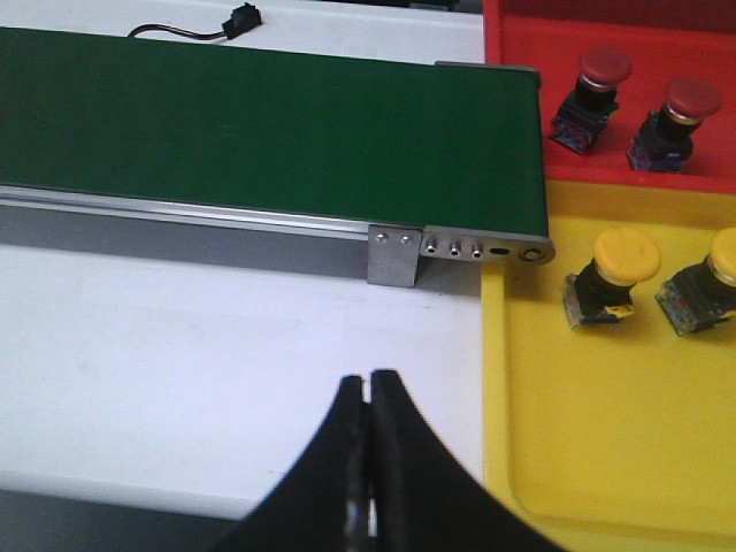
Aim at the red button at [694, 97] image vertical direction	up
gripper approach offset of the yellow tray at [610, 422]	19.6 cm
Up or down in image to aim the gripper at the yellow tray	down
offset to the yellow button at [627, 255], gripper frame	right 14.7 cm / down 4.1 cm / forward 21.2 cm
